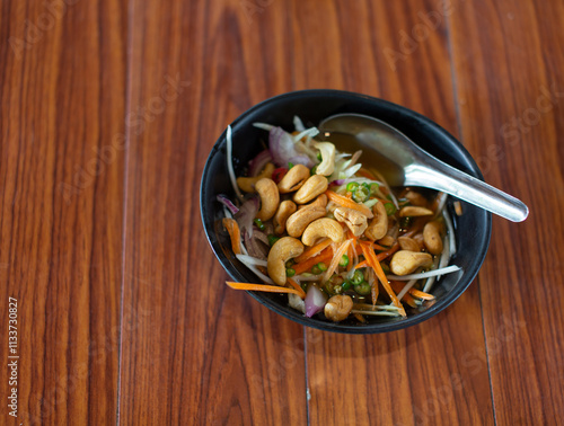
The camera sees the glossy nut located at 282,257 at a depth of 47.5 centimetres.
The Euclidean distance from the sliced red onion located at 285,149 to the glossy nut located at 282,257 measures 7.4 centimetres.
The range from the camera to the sliced red onion located at 285,149 is 50.9 centimetres.
The black bowl located at 313,115 sits 51.8 centimetres from the camera.
A string stretched from the spoon handle located at 466,189 to the metal spoon located at 421,166 would measure 3.4 centimetres.
